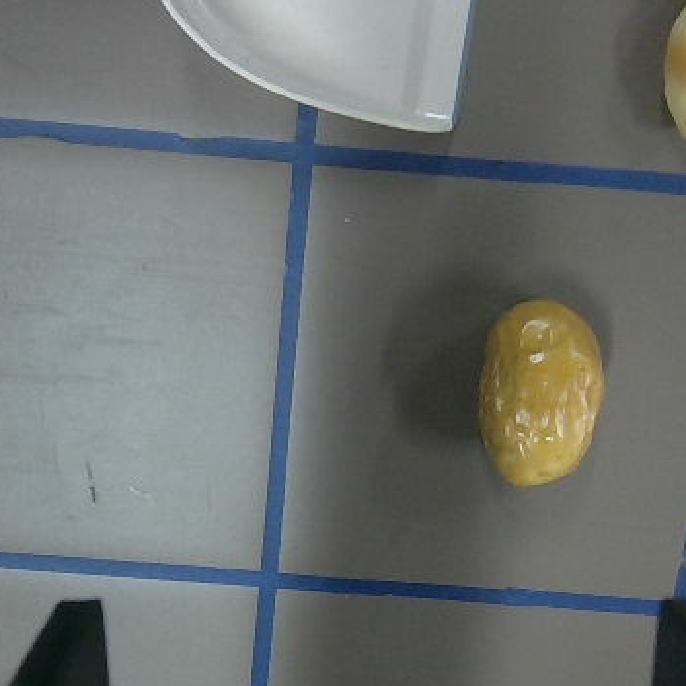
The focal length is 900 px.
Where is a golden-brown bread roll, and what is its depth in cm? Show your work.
Pixel: (542, 392)
Opposite edges: (541, 301), (541, 486)
Apparent size = 486 - 301 = 185 px
Real size: about 9.2 cm
Depth = focal length * real size / apparent size = 900 * 9.2 / 185 = 44.8 cm
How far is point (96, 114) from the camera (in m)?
0.451
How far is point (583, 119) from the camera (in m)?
0.454
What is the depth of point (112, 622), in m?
0.503
